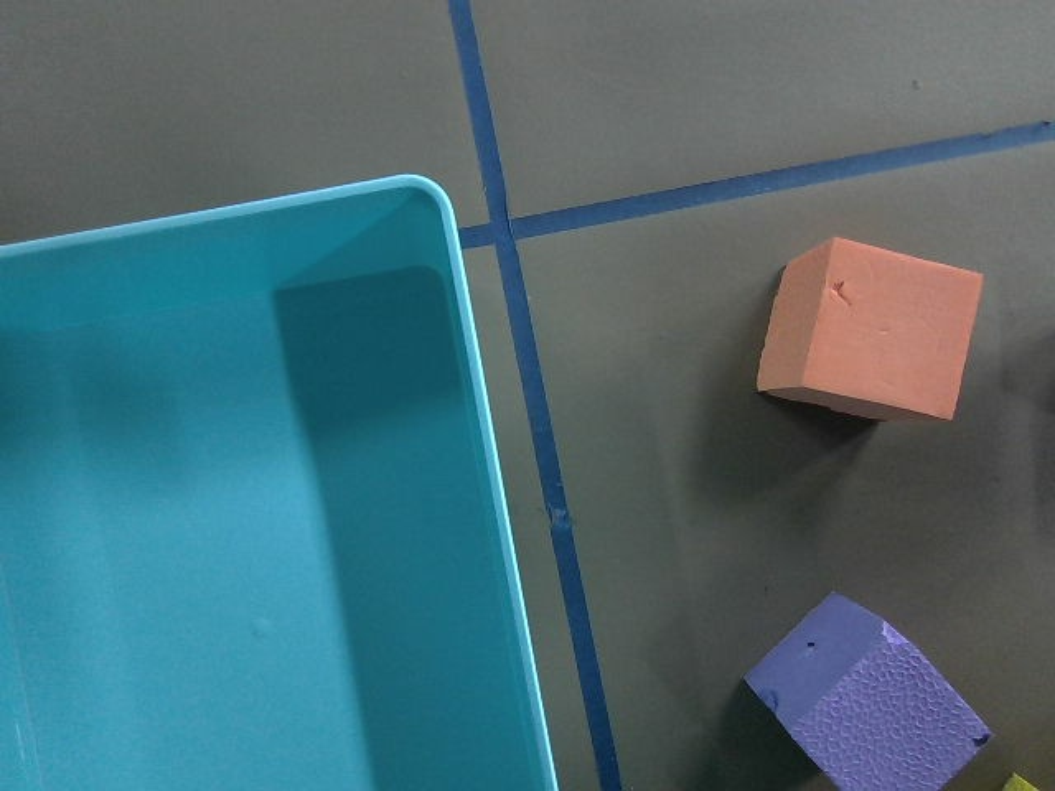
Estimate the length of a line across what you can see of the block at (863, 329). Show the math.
Actual size ≈ 8.1 cm
Edge pixels: (774, 309), (966, 354)
Apparent size = √((966 - 774)² + (354 - 309)²) = 197 px
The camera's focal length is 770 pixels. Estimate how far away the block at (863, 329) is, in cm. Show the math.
Distance = focal length · actual size / apparent size = 770 · 8.1 / 197 = 31.7 cm
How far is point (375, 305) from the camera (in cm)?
35.6
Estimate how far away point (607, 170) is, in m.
0.36
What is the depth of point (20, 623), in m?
0.35
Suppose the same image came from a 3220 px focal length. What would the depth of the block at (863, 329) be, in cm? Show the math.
Distance = focal length · actual size / apparent size = 3220 · 8.1 / 197 = 132.4 cm
